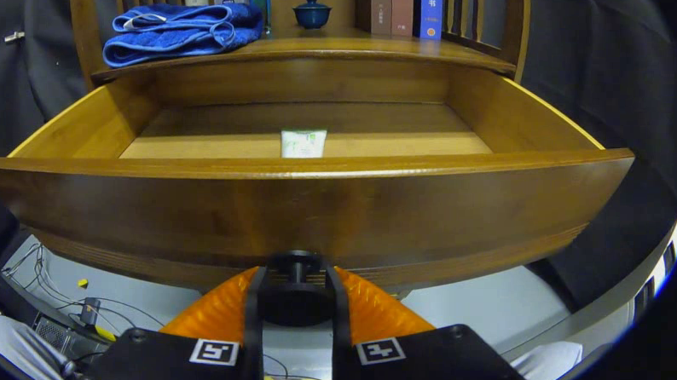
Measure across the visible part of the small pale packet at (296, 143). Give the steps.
Real span ≈ 4.9 cm
Edge pixels: (282, 144), (324, 143)
Span in pixels = √((324 - 282)² + (144 - 143)²) = 42 px
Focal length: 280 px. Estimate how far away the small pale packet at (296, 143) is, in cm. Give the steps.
Distance = focal length · real span / span in pixels = 280 · 4.9 / 42 = 32.7 cm
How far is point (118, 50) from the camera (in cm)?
26.7
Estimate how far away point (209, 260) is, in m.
0.15
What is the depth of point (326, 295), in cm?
11.2
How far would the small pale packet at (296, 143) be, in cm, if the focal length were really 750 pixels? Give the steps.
Distance = focal length · real span / span in pixels = 750 · 4.9 / 42 = 87.5 cm
